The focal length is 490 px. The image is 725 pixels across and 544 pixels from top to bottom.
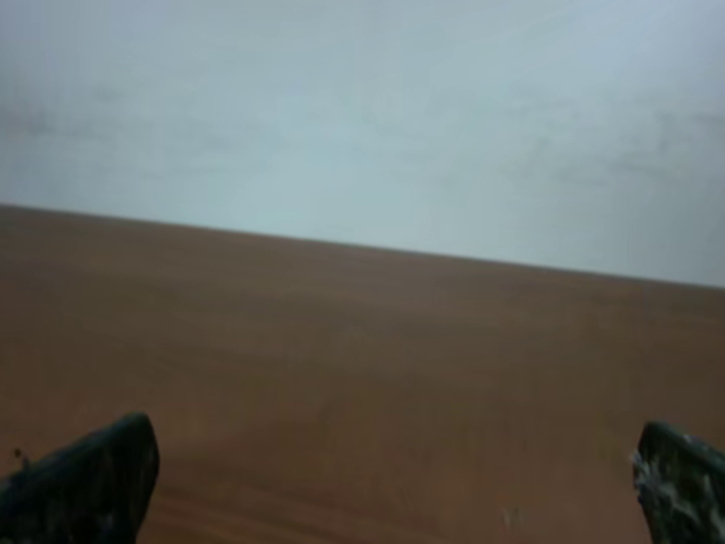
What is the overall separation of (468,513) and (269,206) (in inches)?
18.91

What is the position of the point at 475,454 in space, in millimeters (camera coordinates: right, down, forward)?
(78, 126, 336)

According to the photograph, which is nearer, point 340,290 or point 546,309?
point 546,309

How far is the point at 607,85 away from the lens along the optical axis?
49.8cm

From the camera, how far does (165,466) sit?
0.331 m

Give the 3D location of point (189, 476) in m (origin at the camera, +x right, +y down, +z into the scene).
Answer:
(-0.111, 0.132, 0.323)

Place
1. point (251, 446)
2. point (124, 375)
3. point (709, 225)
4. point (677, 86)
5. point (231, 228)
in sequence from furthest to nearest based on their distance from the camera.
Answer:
point (231, 228), point (709, 225), point (677, 86), point (124, 375), point (251, 446)

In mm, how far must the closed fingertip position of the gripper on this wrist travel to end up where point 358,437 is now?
271

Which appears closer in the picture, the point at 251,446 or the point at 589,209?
the point at 251,446

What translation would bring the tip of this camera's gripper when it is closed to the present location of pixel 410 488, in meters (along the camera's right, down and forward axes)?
(0.024, 0.104, 0.216)

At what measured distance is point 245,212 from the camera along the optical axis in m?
0.683

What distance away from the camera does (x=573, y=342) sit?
456 mm

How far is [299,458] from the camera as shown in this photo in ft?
1.102

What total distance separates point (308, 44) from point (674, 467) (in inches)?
22.82

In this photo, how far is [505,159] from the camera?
0.559 metres

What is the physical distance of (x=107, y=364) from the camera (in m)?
0.430

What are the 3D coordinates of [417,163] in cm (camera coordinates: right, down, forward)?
(6.7, -13.0, 58.9)

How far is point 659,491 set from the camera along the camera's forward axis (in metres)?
0.083

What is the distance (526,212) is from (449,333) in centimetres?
20.2

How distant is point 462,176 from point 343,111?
0.531 feet

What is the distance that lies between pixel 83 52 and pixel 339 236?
399 millimetres

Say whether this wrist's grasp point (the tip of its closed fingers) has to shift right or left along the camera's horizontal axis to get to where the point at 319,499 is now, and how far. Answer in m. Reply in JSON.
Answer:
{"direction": "left", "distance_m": 0.033}

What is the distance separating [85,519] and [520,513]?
0.280 meters

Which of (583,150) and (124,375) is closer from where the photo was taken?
(124,375)

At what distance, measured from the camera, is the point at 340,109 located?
58.7 centimetres

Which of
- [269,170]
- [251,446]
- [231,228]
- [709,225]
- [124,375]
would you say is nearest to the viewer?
[251,446]

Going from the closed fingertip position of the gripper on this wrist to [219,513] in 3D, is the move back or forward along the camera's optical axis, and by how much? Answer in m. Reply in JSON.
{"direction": "forward", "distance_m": 0.204}
